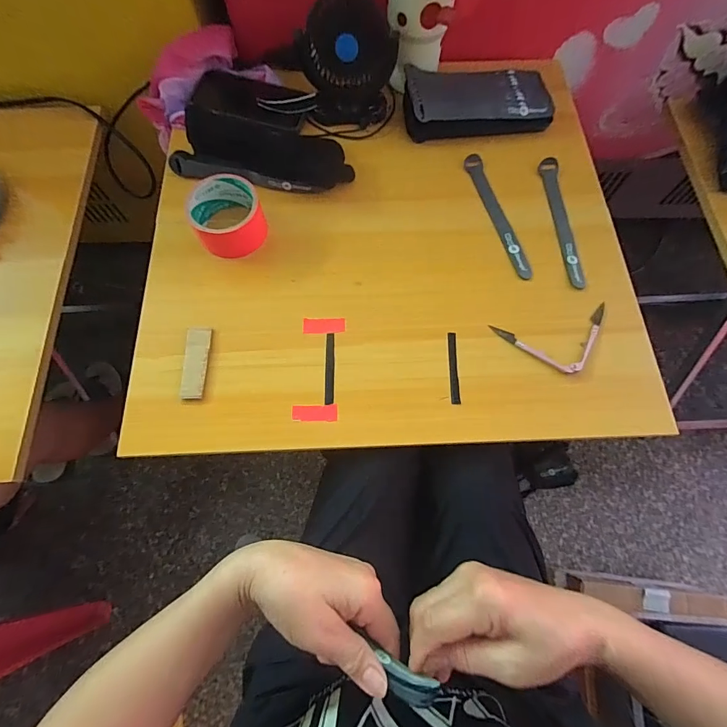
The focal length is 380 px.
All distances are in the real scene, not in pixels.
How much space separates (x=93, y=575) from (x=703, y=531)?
1.419 meters

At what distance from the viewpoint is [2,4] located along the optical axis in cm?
59.3

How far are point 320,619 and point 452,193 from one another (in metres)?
0.502

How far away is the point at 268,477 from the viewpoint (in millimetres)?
934

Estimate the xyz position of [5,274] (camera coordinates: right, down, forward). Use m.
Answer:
(-0.570, -0.142, 0.612)

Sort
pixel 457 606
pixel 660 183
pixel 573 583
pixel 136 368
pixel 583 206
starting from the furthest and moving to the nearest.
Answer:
pixel 660 183, pixel 573 583, pixel 583 206, pixel 136 368, pixel 457 606

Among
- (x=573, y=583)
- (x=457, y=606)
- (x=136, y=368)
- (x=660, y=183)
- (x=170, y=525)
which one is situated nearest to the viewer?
(x=457, y=606)

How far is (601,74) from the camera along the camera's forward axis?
0.635 m

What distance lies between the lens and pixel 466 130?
536 mm

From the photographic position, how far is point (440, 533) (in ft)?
1.396

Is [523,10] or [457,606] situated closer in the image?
[457,606]

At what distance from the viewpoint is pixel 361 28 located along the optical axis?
470 millimetres

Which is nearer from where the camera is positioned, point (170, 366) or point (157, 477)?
point (170, 366)

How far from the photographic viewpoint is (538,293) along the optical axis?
1.557 feet

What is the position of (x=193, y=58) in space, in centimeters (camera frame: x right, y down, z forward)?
(-24.5, -44.1, 55.6)

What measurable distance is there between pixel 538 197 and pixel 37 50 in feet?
2.778

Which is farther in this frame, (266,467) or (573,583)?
(266,467)

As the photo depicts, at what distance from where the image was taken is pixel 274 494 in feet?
3.029

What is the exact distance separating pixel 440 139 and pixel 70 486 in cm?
112.6

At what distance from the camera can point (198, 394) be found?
0.418m

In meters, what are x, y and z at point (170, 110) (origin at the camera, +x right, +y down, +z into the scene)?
(-0.282, -0.369, 0.562)

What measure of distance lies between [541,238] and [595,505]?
740 mm

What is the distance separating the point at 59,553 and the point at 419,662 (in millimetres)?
1073
